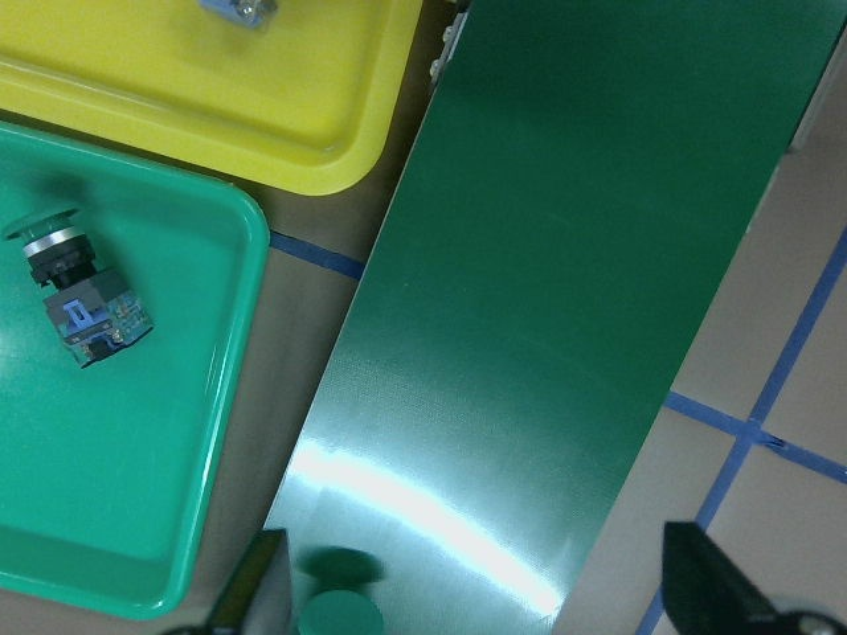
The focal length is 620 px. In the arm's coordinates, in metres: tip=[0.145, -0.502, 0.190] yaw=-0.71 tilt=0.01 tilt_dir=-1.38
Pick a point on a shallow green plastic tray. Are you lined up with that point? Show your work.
Shallow green plastic tray: pixel (110, 446)
Going straight down, the gripper lands at: (451, 411)
Error right in the image ≈ -0.194 m
Error up in the image ≈ -0.034 m
Image right, in the arm's axes = (cos(yaw), sin(yaw)) = (cos(-0.71), sin(-0.71)) = (0.758, -0.652)
Image up, in the arm's axes = (-sin(yaw), cos(yaw)) = (0.652, 0.758)
Move = error right × image right + error up × image up = -0.194 × (0.758, -0.652) + (-0.034) × (0.652, 0.758) = (-0.169, 0.101) m
New position = tip + move = (0.145, -0.502) + (-0.169, 0.101) = (-0.024, -0.401) m
Distance to move = √((-0.169)² + 0.101²) = 0.197 m
Lined up (within 0.02 m)? 0.197 ≥ 0.02, so no
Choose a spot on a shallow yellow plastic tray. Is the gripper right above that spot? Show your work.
Shallow yellow plastic tray: pixel (283, 105)
Going straight down, the gripper lands at: (451, 411)
Error right in the image ≈ -0.082 m
Error up in the image ≈ 0.151 m
Image right, in the arm's axes = (cos(yaw), sin(yaw)) = (cos(-0.71), sin(-0.71)) = (0.758, -0.652)
Image up, in the arm's axes = (-sin(yaw), cos(yaw)) = (0.652, 0.758)
Move = error right × image right + error up × image up = -0.082 × (0.758, -0.652) + 0.151 × (0.652, 0.758) = (0.036, 0.168) m
New position = tip + move = (0.145, -0.502) + (0.036, 0.168) = (0.181, -0.334) m
Distance to move = √(0.036² + 0.168²) = 0.172 m
Lined up (within 0.02 m)? 0.172 ≥ 0.02, so no
